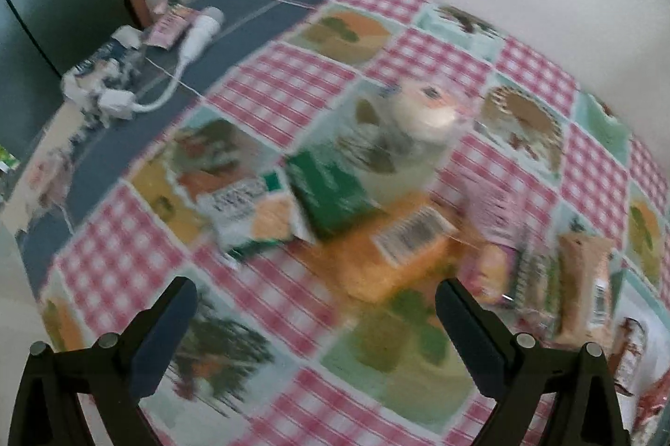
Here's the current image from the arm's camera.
- If the barcode at 415,232 were in the middle of the frame, which direction, right or left, would the camera turn to put the small packet at 254,213 there instead?
- Left
- Which would be the incorrect pick if the instruction was 'take the one on the left in this view', the barcode at 415,232 or the small packet at 254,213?
- The barcode
